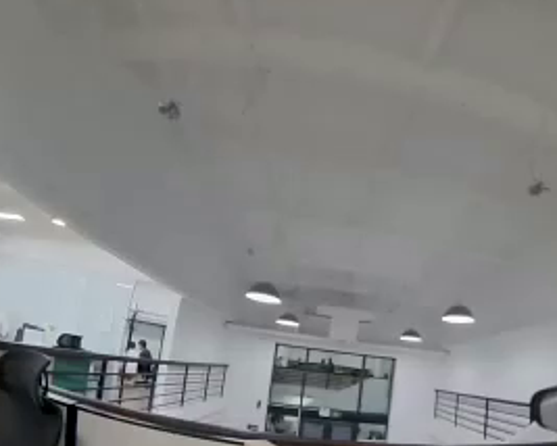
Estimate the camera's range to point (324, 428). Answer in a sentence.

The distance between the lens and point (324, 428) is 5.84 meters.

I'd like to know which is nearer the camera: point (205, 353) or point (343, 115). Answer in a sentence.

For point (205, 353) versus point (343, 115), closer to the camera is point (343, 115).

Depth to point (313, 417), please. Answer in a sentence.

From the viewpoint of this photo, point (313, 417) is 6.01 meters away.

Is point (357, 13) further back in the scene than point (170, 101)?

No.

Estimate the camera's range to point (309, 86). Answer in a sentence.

The camera sees point (309, 86) at a depth of 2.84 meters.

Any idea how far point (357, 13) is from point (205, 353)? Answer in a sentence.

In the real scene, point (357, 13) and point (205, 353) are separated by 6.33 meters, point to point.

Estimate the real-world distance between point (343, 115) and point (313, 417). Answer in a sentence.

Taking depth into account, point (343, 115) and point (313, 417) are 6.01 meters apart.

